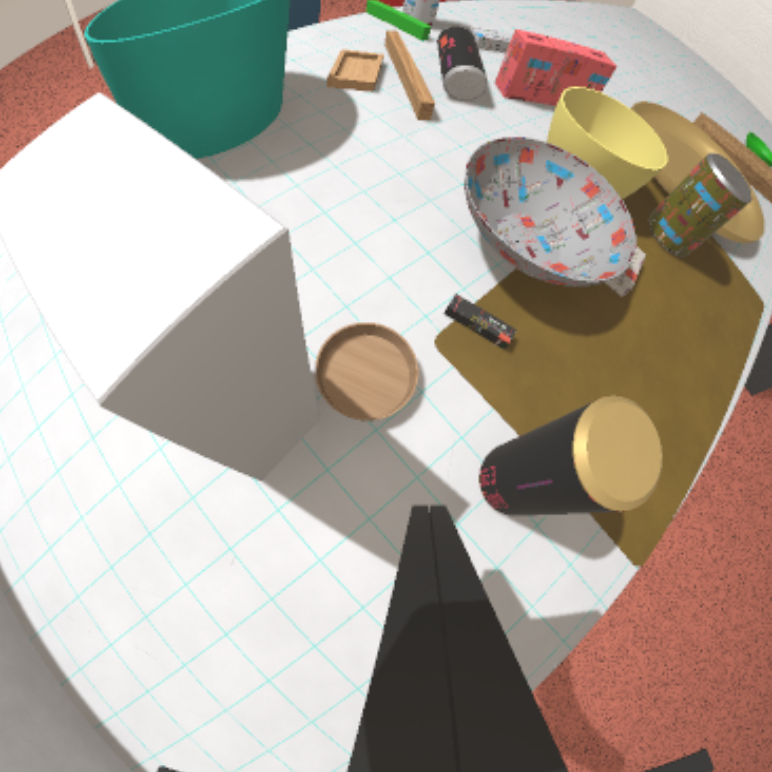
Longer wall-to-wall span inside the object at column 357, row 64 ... 7 centimeters
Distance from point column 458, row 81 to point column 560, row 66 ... 14 centimeters
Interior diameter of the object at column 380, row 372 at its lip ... 7 centimeters
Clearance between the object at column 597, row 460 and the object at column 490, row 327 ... 7 centimeters
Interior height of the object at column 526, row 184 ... 6 centimeters
